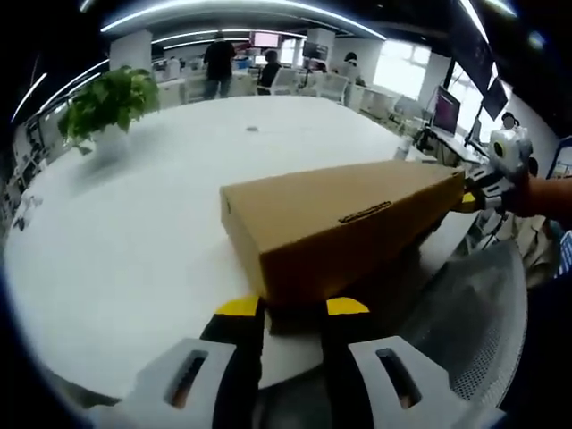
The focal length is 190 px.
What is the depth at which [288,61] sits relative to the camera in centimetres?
440.7

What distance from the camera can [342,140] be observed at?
57.7 cm

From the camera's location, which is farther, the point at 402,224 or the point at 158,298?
the point at 158,298

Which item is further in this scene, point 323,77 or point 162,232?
point 323,77

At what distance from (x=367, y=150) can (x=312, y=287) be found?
57.5 cm

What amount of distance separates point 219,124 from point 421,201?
2.135 ft

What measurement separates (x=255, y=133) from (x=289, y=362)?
22.18 inches

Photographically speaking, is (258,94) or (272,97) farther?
(258,94)

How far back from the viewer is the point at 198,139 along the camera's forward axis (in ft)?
1.57

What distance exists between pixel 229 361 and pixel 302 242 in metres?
0.06

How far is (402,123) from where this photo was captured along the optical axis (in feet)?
7.18

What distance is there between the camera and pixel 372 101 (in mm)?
3862

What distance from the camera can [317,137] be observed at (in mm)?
568

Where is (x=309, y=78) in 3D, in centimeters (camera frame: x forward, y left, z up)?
(316.0, -34.2, 277.4)

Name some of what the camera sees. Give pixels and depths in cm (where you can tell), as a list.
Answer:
- shoe box (344, 223)
- white counter (152, 223): 25.5 cm

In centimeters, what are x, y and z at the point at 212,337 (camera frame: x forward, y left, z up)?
(6.1, 3.4, -5.2)

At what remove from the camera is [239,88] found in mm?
2427

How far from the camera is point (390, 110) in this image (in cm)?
372.3
